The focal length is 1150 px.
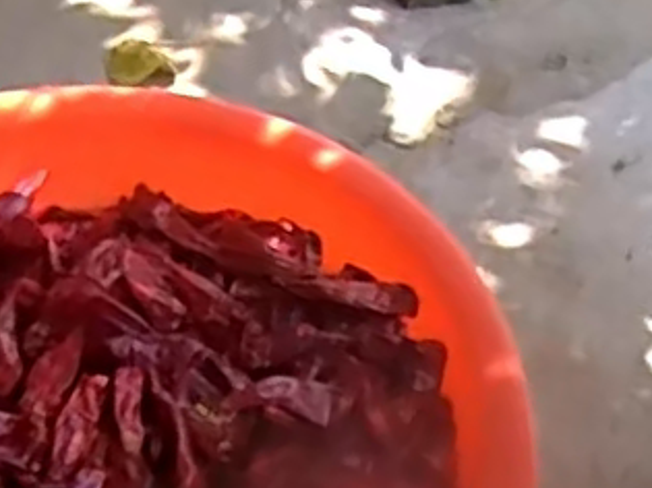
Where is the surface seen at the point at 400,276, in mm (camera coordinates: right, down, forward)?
(52, 22, 805)

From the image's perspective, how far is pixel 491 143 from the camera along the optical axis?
1165 mm

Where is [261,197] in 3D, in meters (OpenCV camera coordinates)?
(-0.048, -0.035, 0.868)

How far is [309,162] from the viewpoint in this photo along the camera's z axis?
0.840 meters

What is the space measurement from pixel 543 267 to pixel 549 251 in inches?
0.89

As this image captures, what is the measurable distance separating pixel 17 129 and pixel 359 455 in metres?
0.368

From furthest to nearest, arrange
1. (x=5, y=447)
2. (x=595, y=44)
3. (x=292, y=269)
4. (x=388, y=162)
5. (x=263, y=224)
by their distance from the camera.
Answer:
1. (x=595, y=44)
2. (x=388, y=162)
3. (x=263, y=224)
4. (x=292, y=269)
5. (x=5, y=447)

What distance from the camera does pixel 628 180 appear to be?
1135 millimetres

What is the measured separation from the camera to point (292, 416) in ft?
2.262

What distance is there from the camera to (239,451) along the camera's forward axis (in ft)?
2.270

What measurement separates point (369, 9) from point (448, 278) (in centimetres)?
56.1

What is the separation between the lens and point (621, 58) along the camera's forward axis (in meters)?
1.248

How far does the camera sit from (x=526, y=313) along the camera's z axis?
102.2 cm

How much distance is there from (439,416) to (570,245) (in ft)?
1.285

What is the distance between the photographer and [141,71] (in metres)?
1.143

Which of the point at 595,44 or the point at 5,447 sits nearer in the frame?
the point at 5,447

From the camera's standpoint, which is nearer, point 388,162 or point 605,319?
point 605,319

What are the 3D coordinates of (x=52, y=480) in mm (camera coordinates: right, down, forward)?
(-157, 136, 680)

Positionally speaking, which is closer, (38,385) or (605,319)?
(38,385)

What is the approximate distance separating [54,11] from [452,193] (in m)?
0.467

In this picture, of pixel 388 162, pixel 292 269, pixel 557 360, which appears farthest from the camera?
pixel 388 162

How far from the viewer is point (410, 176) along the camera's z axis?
1.129 metres

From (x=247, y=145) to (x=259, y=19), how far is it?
388 mm
